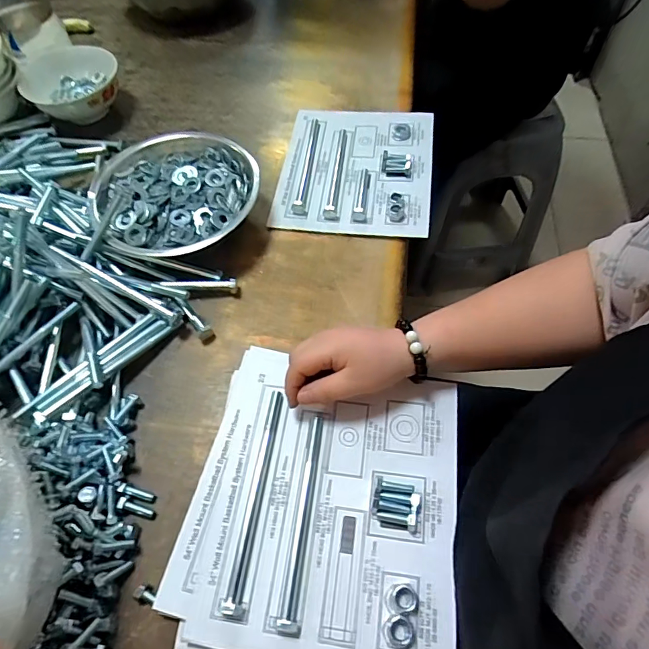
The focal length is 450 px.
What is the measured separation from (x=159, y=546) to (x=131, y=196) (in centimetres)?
35.7

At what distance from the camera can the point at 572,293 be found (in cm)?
34.8

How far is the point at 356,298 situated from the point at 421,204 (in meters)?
0.15

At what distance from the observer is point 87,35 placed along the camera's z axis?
77.4 centimetres

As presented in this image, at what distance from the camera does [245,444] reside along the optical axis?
1.270 feet

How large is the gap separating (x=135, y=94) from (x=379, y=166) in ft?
1.33

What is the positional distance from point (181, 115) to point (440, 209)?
0.67 m

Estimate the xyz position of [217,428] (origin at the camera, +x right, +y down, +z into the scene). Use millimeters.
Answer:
(-99, 96, 414)

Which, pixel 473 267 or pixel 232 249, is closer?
pixel 232 249

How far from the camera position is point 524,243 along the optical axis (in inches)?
48.00

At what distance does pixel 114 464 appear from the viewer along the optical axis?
384mm

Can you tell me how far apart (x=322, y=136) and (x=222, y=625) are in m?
0.56

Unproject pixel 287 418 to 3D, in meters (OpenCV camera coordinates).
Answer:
(-0.032, 0.083, 0.393)

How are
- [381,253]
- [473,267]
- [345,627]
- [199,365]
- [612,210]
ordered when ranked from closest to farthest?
[345,627] < [199,365] < [381,253] < [473,267] < [612,210]

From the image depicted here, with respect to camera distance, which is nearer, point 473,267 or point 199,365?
point 199,365

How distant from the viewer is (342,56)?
2.346ft

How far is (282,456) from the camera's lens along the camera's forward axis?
380 mm

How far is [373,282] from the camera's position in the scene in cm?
49.0

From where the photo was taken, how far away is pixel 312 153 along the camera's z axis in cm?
59.6

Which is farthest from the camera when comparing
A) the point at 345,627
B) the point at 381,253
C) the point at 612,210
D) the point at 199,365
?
the point at 612,210

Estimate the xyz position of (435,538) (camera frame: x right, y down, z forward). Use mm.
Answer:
(84, 162, 340)

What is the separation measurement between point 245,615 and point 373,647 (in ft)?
0.30

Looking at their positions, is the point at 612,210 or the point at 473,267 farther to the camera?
the point at 612,210
